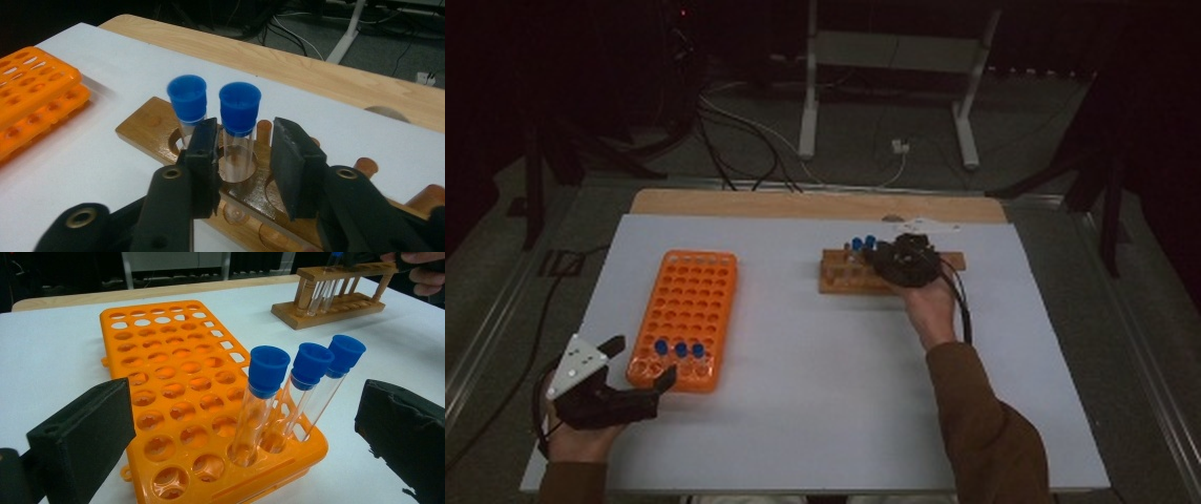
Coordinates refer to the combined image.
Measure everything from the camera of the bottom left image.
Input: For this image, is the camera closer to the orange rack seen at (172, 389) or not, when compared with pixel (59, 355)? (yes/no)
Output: yes
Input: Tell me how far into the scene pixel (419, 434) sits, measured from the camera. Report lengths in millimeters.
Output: It's about 62 millimeters away.
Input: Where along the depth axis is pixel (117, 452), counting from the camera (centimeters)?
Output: Depth: 7.5 centimeters.
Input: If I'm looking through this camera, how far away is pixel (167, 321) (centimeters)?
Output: Around 27.7 centimeters.
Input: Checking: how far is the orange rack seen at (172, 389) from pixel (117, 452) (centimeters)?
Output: About 10.6 centimeters.
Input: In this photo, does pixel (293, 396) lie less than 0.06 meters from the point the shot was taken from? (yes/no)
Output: no
